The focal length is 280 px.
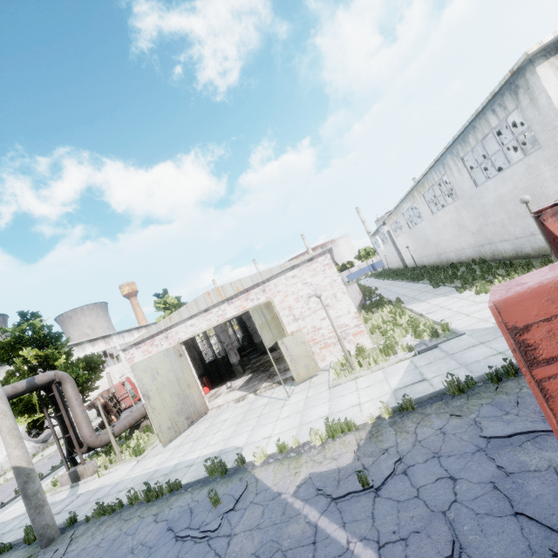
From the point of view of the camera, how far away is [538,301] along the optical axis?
172 centimetres

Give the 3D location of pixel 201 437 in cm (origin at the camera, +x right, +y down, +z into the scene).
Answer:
(-320, 655, 1155)

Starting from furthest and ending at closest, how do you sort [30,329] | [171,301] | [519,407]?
[171,301], [30,329], [519,407]

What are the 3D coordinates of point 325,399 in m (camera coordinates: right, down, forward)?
(1.61, 4.16, 9.61)

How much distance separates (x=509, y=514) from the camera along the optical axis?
3592 mm

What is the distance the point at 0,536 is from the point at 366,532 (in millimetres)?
15310

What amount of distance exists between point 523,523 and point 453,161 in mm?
19888

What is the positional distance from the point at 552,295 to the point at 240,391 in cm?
1580

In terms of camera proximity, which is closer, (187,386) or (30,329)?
(187,386)

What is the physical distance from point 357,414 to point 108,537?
24.1 feet

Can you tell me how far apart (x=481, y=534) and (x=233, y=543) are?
4185 mm

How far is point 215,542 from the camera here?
544 cm

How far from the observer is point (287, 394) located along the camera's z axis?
36.0 feet

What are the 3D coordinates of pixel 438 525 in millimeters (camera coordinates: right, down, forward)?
(2169, 3340, 3783)

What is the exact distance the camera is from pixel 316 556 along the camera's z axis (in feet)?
13.9

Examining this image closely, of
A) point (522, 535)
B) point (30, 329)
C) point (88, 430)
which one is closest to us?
point (522, 535)

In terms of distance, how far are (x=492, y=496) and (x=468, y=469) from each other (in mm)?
582

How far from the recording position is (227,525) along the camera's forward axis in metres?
5.77

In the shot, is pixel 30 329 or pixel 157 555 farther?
pixel 30 329

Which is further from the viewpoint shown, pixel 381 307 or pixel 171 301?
pixel 171 301

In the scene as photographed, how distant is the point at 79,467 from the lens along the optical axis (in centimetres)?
1318

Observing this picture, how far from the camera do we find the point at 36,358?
49.3 ft

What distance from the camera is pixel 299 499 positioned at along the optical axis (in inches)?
219
